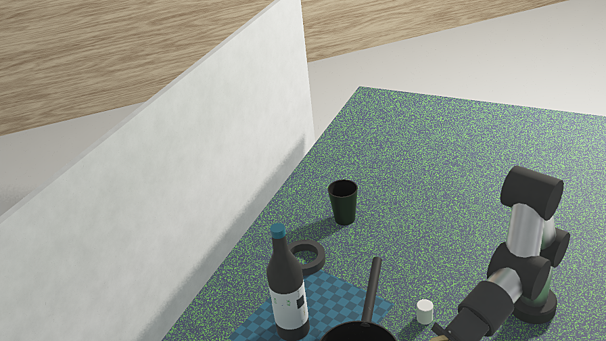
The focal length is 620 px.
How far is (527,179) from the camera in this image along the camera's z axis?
1.10m

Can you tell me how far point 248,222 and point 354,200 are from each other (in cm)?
63.9

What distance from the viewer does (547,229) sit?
3.903 feet

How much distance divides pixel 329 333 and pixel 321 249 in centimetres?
33.7

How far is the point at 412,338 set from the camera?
1.37 meters

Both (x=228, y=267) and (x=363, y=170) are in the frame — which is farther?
(x=363, y=170)

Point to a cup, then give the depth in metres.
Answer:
(343,204), 1.651 metres

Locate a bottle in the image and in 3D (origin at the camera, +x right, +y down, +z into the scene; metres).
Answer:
[287, 289], at (-0.033, 0.248, 1.301)

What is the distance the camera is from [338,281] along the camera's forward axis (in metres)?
1.53

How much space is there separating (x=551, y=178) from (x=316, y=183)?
87.7 cm

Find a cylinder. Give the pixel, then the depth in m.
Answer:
(425, 311), 1.372 m

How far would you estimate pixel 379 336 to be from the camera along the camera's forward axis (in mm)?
1301

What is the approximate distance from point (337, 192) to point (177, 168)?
0.45m

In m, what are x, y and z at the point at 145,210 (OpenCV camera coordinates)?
(-0.418, 0.107, 1.650)

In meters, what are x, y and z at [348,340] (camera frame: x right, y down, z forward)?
(0.097, 0.363, 1.329)

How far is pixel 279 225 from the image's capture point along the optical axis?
1.26 metres

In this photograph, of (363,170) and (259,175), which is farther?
(259,175)

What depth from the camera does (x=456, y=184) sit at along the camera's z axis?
1.80 metres

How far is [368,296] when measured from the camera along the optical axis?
1.34 metres

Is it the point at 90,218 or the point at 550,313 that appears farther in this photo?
the point at 90,218
